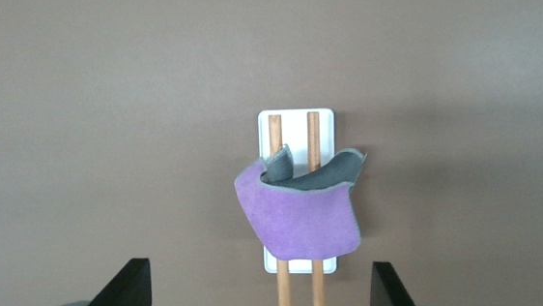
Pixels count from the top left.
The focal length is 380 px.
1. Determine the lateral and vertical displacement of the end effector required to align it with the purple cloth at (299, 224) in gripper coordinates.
0.024 m to the right; 0.052 m down
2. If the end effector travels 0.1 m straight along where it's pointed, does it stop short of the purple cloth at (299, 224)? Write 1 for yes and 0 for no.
1
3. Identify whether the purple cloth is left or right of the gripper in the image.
right
